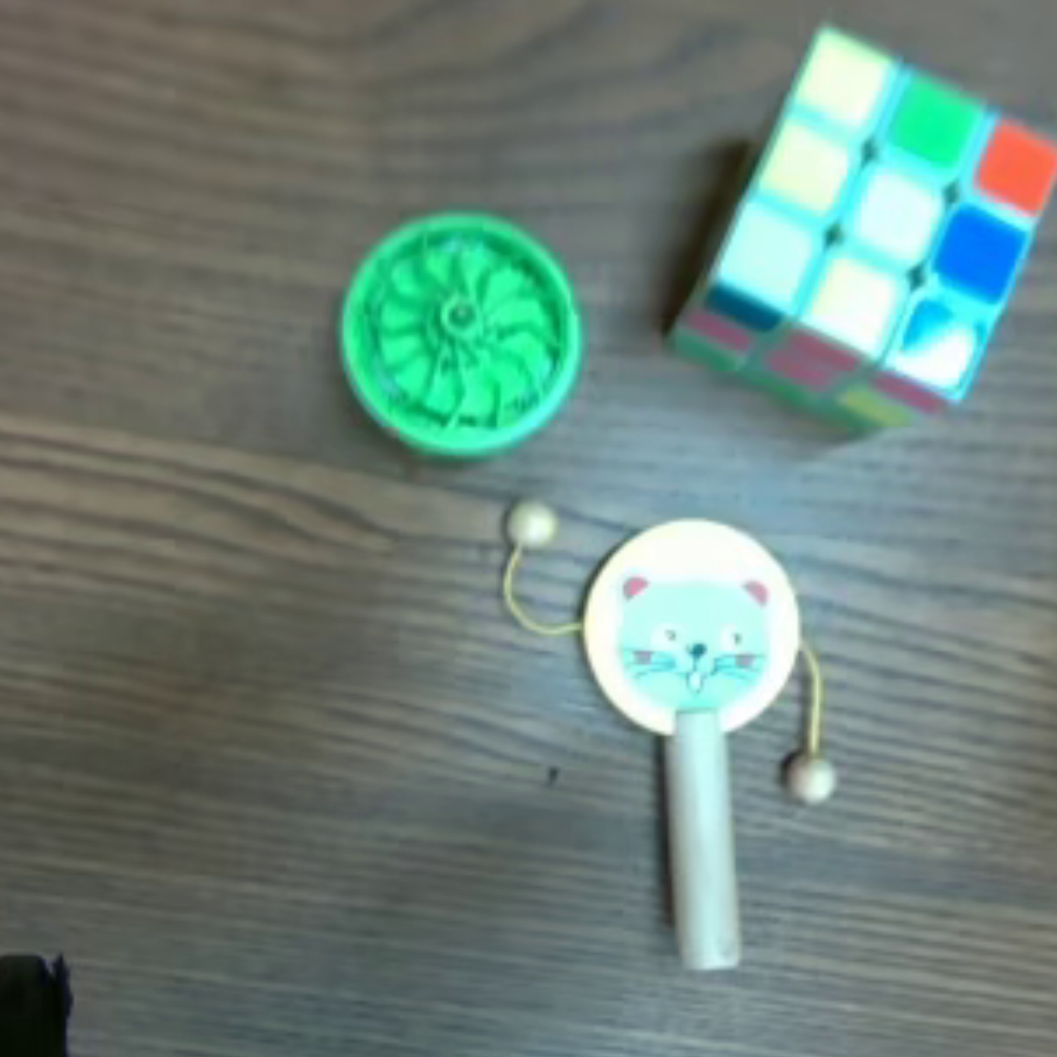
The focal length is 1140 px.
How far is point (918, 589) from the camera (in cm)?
28.1
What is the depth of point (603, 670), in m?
0.260
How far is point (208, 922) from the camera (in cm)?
25.8
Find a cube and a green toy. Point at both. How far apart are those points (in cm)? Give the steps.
Cube: pixel (845, 309), depth ~ 22.0 cm
Green toy: pixel (463, 327), depth ~ 24.0 cm
Gap across the image ~ 7.7 cm
Depth gap = 24.0 - 22.0 = 2.0 cm
Straight-line distance = sqrt(gap across the image**2 + depth gap**2) = sqrt(7.7**2 + 2.0**2) = 8.0 cm
